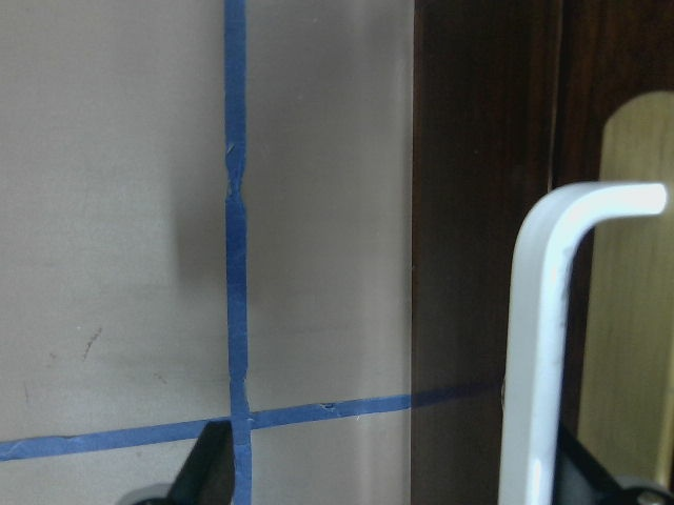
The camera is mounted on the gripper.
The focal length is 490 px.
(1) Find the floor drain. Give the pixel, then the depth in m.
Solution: not in the image
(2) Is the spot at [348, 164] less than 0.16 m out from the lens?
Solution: no
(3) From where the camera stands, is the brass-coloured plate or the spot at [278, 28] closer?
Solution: the brass-coloured plate
